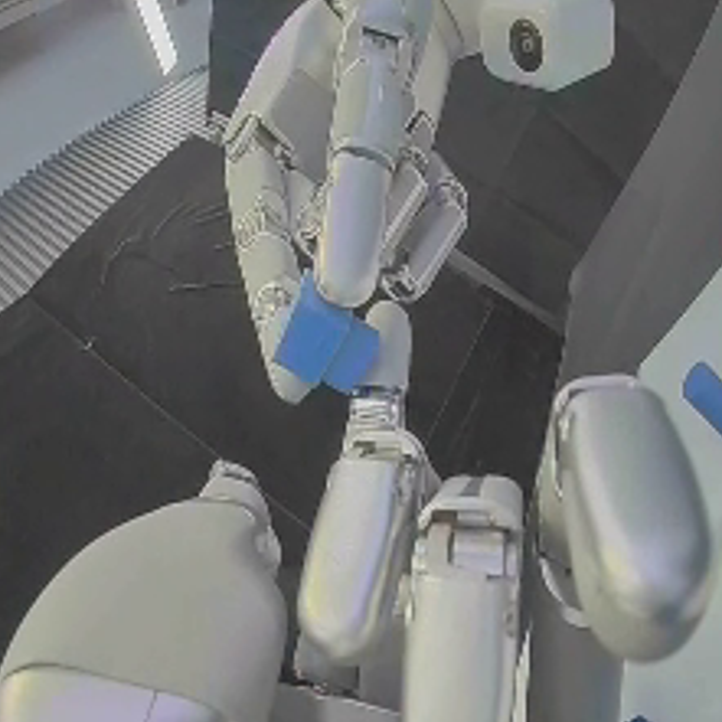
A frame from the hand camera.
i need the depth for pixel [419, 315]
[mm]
1111mm
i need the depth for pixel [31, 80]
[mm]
1522mm
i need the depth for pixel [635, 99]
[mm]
858mm
